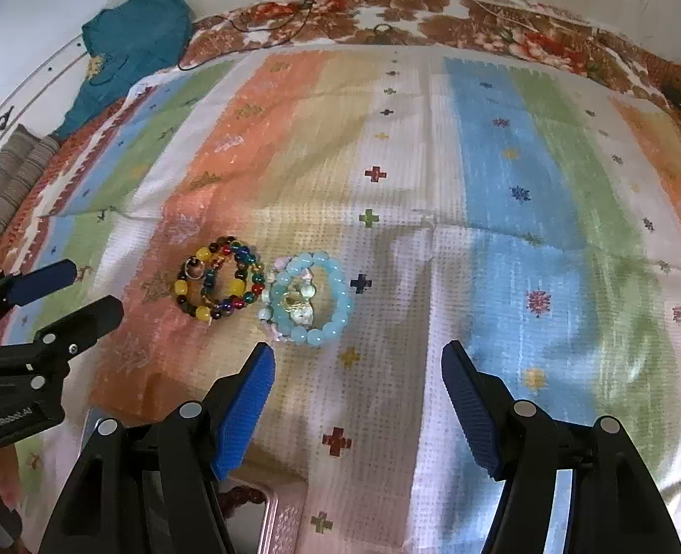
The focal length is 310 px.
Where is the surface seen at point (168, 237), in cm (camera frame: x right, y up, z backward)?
(-18.0, 4.0, -28.6)

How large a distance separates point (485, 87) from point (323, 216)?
0.33m

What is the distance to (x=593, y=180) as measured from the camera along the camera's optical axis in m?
0.26

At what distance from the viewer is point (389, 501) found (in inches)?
5.86

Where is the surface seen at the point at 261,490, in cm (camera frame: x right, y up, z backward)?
(-3.8, -9.8, -11.5)

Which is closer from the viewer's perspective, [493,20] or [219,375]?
[219,375]

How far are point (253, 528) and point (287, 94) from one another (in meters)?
0.47

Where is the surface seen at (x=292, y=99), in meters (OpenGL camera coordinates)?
(-0.069, 0.241, -0.374)

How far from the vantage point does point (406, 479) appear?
0.15m

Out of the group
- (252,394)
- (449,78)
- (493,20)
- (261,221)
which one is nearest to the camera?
(252,394)

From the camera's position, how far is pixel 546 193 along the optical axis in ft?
0.83

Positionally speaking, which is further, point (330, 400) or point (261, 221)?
point (261, 221)

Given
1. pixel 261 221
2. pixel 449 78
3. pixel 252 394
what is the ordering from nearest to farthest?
pixel 252 394 → pixel 261 221 → pixel 449 78

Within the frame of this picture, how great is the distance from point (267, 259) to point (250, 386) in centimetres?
17.2

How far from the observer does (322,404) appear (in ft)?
0.64

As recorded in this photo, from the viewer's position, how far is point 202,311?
23.7cm

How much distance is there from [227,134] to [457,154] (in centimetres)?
28.1

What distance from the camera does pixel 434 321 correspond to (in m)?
0.21

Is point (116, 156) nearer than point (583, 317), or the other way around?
point (583, 317)

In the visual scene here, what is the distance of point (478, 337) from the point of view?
199mm

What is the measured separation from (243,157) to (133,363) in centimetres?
24.6

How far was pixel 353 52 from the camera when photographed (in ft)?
1.45

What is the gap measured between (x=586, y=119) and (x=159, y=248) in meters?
0.60
